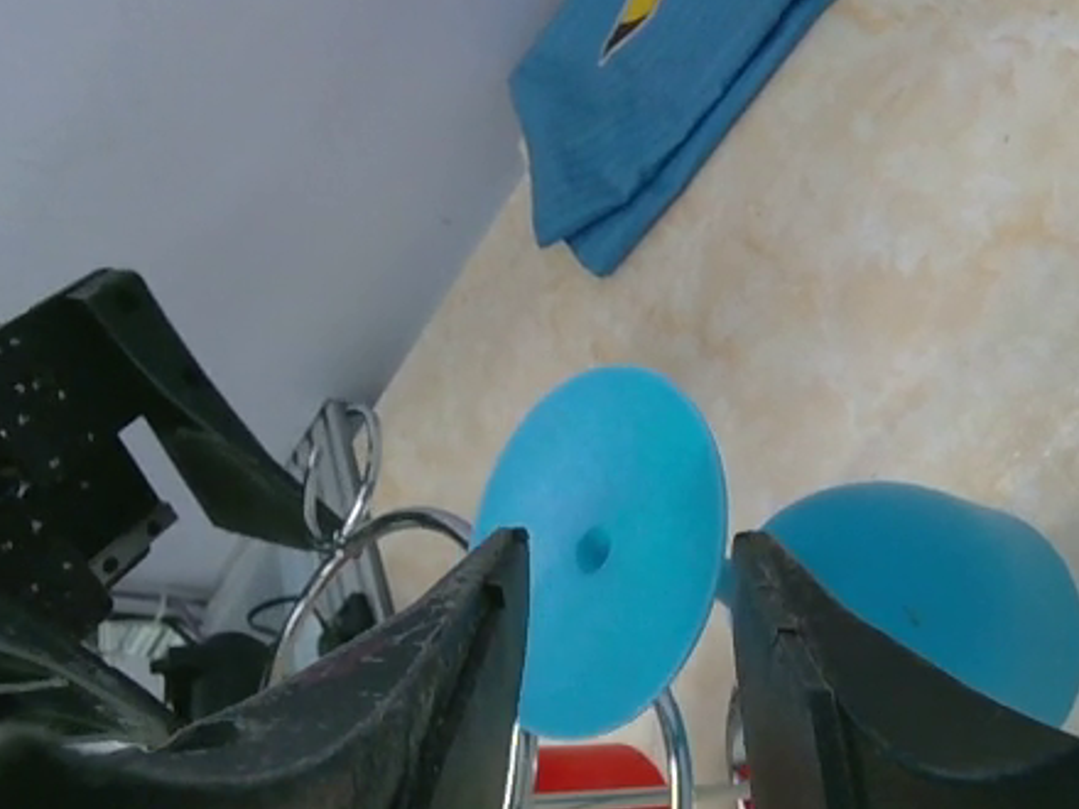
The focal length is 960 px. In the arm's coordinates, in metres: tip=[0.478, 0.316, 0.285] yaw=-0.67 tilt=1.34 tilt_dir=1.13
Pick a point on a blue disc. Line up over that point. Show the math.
Blue disc: pixel (611, 467)
Going straight down, the gripper lands at: (1010, 620)
Gap right in the image ≈ -0.028 m
Gap up in the image ≈ 0.020 m
Image right, in the arm's axes = (cos(yaw), sin(yaw)) = (cos(-0.67), sin(-0.67)) = (0.784, -0.621)
Image up, in the arm's axes = (-sin(yaw), cos(yaw)) = (0.621, 0.784)
Move = gap right × image right + gap up × image up = -0.028 × (0.784, -0.621) + 0.020 × (0.621, 0.784) = (-0.010, 0.033) m
New position = tip + move = (0.478, 0.316) + (-0.010, 0.033) = (0.468, 0.349) m
Distance to move = √((-0.010)² + 0.033²) = 0.034 m
Already lined up (within 0.02 m)? 0.034 ≥ 0.02, so no
